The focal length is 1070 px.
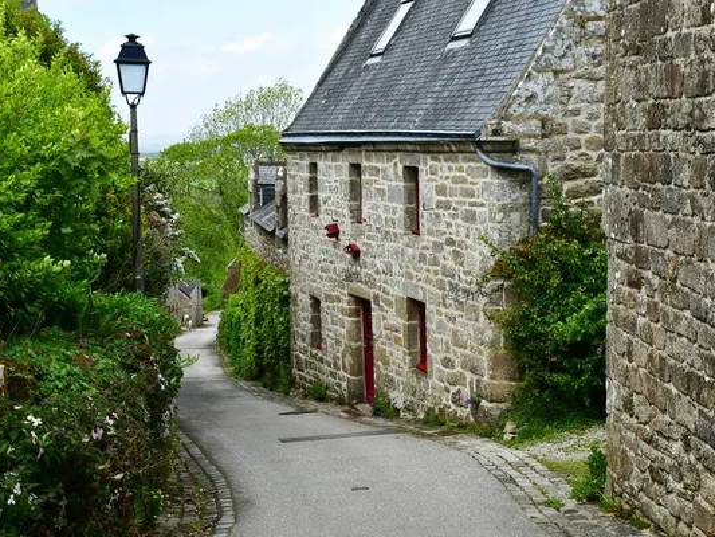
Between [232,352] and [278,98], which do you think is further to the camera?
[278,98]

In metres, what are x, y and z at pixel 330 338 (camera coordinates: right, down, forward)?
(-0.49, 1.30, 19.75)

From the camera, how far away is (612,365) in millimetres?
8921

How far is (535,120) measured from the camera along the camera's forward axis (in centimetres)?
1367

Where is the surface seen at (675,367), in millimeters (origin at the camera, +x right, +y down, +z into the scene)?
(2232, 692, 7563)

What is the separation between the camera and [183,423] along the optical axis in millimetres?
16223

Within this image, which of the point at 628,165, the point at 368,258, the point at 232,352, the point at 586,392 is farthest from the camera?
the point at 232,352

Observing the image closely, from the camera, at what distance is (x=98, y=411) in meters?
7.22

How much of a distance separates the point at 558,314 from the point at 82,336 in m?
6.35

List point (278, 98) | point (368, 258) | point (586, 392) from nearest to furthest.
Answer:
point (586, 392), point (368, 258), point (278, 98)

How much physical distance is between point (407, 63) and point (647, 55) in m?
10.3

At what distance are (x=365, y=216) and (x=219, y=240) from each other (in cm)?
4202

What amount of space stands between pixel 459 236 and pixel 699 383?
7407 millimetres

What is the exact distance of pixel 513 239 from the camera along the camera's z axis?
1365 cm

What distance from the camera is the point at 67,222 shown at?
958 cm

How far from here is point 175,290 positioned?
5394 cm

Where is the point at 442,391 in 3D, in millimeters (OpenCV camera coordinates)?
(1191, 1730, 15146)

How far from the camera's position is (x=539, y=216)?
540 inches

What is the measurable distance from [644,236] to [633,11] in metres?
1.71

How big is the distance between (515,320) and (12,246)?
7.00 meters

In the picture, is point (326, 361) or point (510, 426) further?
point (326, 361)

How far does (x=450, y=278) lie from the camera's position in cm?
1472
